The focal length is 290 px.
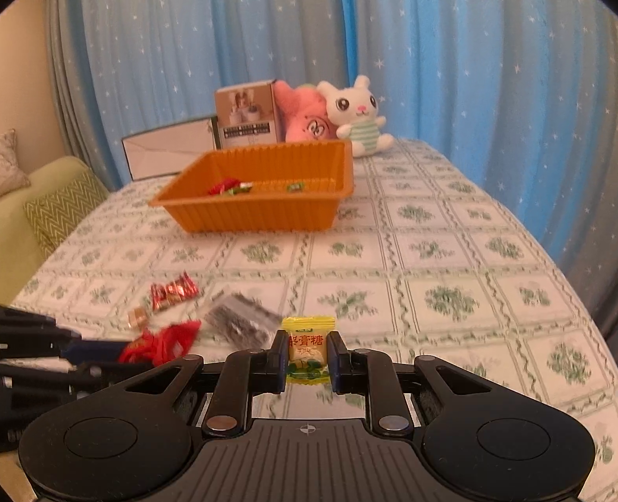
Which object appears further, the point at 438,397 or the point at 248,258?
the point at 248,258

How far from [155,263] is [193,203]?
9.6 cm

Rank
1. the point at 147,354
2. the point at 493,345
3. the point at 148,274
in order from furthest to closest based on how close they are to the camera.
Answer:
1. the point at 148,274
2. the point at 493,345
3. the point at 147,354

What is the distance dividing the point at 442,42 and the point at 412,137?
1.051 ft

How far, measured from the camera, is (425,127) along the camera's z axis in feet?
2.535

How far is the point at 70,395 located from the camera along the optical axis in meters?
0.085

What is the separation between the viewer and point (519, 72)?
54.2 cm

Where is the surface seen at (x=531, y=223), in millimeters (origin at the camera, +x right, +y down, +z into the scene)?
(760, -108, 794)

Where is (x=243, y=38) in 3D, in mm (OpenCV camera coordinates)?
(-205, -685, 744)

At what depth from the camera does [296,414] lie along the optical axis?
18.2 centimetres

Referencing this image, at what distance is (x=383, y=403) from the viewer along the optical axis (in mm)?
62

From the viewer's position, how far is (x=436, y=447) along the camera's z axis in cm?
4.4

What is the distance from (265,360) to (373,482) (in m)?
0.059

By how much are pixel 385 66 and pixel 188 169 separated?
1.925 ft

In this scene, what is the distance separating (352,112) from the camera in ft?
1.854

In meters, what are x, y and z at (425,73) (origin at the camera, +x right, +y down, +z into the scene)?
(0.327, -0.507, 0.676)

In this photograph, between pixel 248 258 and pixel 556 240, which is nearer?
pixel 248 258

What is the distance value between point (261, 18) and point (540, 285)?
97.5 cm

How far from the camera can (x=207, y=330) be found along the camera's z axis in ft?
0.830

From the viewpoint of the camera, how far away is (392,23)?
1.915 ft

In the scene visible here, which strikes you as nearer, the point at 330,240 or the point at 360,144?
the point at 330,240

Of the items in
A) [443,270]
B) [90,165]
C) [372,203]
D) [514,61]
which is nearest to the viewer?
[443,270]

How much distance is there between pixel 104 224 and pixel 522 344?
2.207 feet
